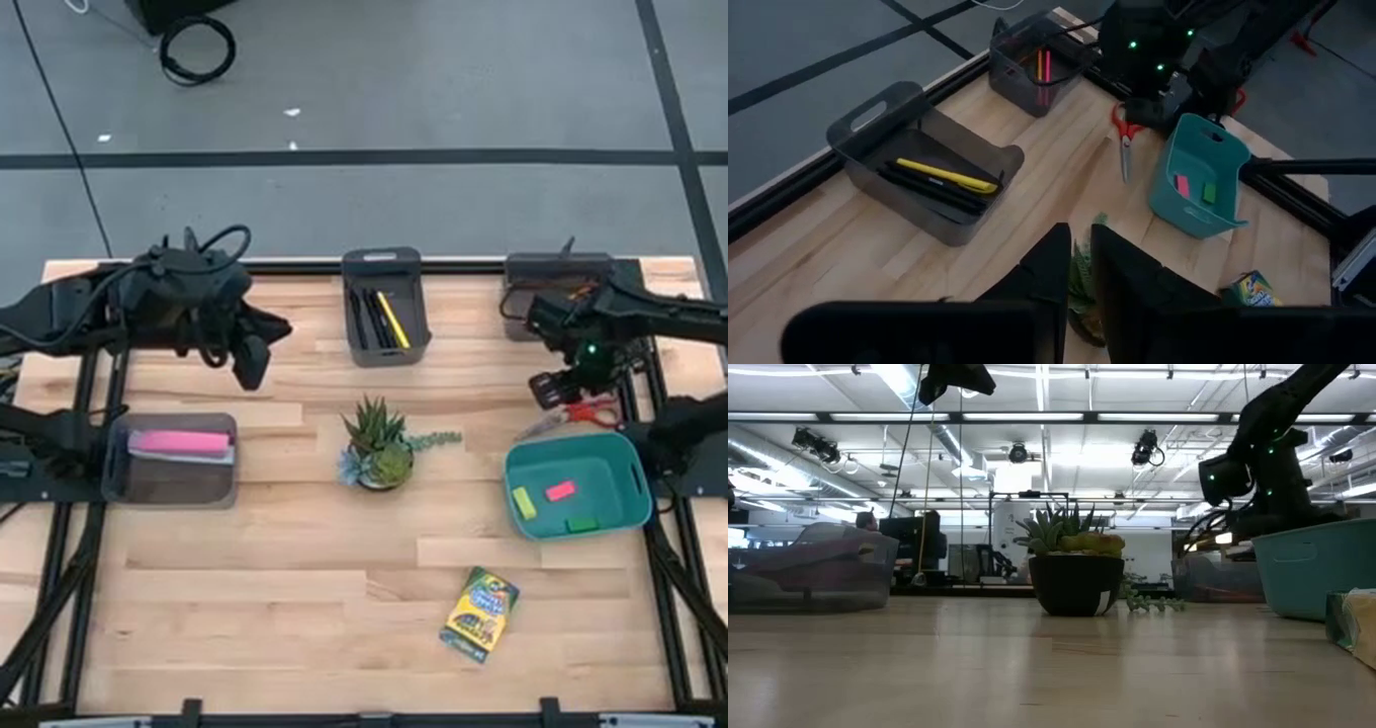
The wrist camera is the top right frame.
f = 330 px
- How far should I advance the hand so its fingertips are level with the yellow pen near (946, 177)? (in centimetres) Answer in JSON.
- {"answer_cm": 32.3}
